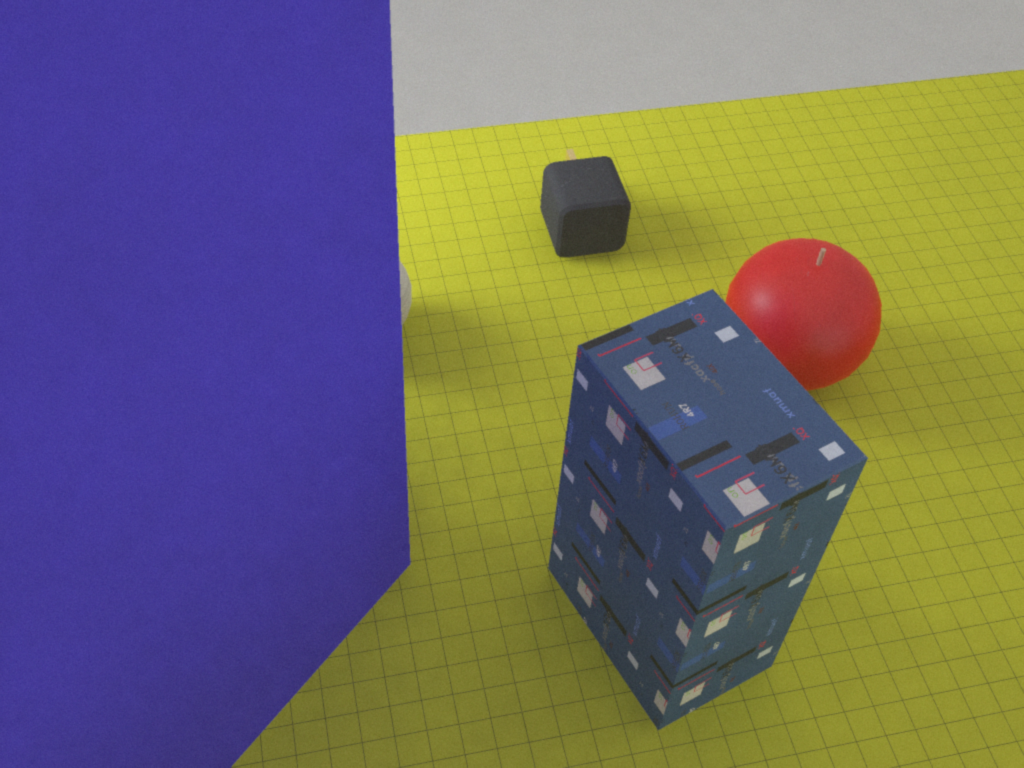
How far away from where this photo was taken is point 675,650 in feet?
1.588

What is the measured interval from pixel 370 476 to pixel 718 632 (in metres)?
0.152

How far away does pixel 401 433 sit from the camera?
19.63 inches

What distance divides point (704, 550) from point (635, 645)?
107 millimetres

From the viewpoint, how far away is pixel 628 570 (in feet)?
1.627

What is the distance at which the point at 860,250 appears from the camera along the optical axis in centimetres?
73.3

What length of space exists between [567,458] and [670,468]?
8.8 cm

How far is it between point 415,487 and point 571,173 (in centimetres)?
21.3

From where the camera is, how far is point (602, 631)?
1.803ft

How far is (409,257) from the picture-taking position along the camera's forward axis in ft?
2.336

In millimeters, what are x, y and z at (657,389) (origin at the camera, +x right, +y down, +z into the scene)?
(53, 2, 445)

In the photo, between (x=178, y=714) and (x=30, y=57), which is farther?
(x=178, y=714)

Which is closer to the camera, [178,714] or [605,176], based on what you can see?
[178,714]

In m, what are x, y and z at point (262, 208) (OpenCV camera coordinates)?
(-0.070, -0.049, 0.341)

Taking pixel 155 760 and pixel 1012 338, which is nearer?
pixel 155 760

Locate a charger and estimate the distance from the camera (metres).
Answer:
(584, 206), 0.687 metres

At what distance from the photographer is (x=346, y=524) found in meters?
0.496

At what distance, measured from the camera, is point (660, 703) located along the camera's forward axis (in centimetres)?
52.0
